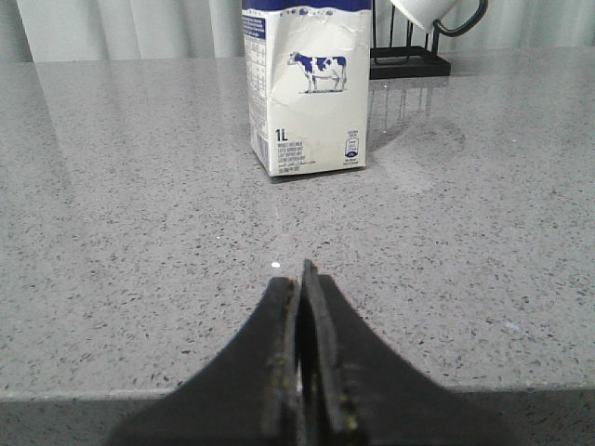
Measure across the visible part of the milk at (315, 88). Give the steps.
Real size ≈ 8.5 cm
Opposite edges: (248, 88), (367, 88)
Apparent size = 367 − 248 = 119 px
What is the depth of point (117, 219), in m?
0.287
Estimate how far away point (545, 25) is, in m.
0.767
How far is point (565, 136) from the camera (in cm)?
38.8
